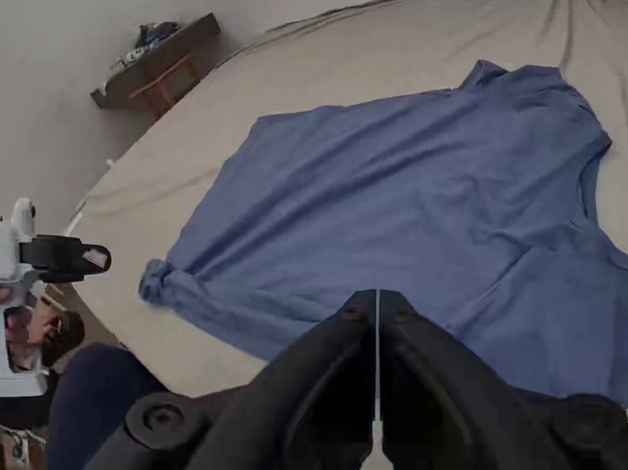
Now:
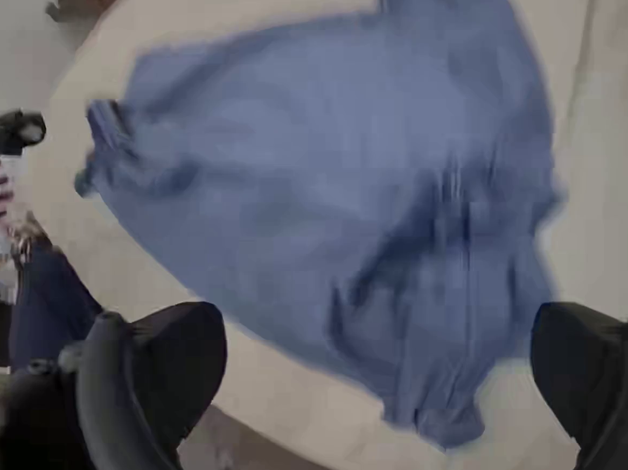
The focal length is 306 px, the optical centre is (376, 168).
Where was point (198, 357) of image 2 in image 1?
on the gripper
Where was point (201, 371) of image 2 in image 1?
on the gripper
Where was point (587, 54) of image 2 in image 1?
out of view
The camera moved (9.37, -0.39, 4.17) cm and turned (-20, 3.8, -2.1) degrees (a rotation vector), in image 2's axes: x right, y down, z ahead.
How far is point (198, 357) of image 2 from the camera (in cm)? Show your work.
Same point in image 1: it moves with the camera, so can't triangulate
Estimated depth ≈ 6.9 cm
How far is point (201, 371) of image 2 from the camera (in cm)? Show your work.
Same point in image 1: it moves with the camera, so can't triangulate
Estimated depth ≈ 6.7 cm
